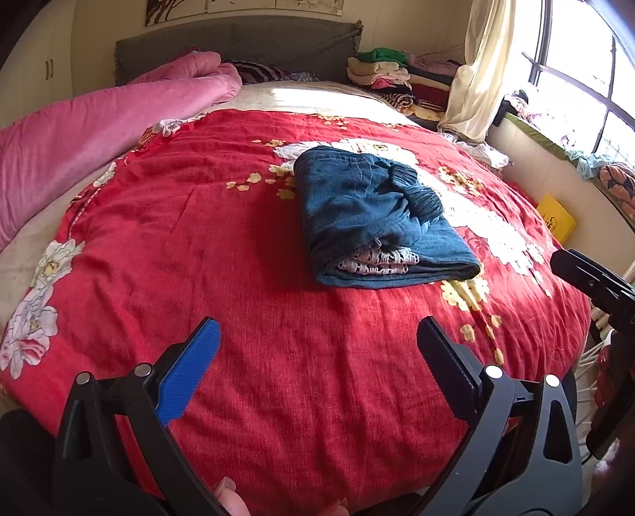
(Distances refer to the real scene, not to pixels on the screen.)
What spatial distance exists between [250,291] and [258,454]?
127 millimetres

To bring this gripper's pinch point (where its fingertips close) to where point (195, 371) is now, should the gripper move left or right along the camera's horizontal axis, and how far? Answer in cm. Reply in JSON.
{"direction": "left", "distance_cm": 4.9}

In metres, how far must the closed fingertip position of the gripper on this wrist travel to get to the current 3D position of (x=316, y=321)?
0.054

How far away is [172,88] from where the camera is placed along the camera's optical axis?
514mm

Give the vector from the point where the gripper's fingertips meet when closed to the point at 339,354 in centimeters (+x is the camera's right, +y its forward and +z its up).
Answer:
(1.6, 3.6, -3.8)

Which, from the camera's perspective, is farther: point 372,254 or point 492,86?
point 492,86

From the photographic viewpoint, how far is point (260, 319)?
6.98 inches

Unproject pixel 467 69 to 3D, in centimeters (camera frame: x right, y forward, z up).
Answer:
(114.3, 118.2, 139.2)

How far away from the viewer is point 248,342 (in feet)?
0.536

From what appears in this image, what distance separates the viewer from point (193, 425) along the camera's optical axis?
115 mm

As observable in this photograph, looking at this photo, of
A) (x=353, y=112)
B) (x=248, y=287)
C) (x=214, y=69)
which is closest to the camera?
(x=248, y=287)

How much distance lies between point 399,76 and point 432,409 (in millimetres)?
1902

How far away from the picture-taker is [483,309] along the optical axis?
0.673 ft

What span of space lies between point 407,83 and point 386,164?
1.653 metres

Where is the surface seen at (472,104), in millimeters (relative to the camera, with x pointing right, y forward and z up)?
(1114, 1246, 1072)

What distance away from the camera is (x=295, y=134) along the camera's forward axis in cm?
47.3

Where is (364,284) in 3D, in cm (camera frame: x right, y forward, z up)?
(4.0, 20.3, -2.6)

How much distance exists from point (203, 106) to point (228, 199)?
63.4 centimetres

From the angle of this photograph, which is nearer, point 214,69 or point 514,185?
point 214,69

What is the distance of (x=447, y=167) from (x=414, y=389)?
0.462 meters

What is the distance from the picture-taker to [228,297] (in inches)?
7.34

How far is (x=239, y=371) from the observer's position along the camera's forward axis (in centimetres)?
14.9

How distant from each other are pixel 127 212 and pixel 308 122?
1.585ft

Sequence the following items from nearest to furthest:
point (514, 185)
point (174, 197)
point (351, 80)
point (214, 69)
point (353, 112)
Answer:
point (174, 197) → point (353, 112) → point (214, 69) → point (514, 185) → point (351, 80)

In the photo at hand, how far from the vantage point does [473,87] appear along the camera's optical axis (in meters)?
1.193

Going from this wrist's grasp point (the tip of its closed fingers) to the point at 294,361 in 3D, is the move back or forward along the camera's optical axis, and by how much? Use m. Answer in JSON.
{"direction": "forward", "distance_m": 0.029}

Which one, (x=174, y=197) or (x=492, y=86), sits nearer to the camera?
(x=174, y=197)
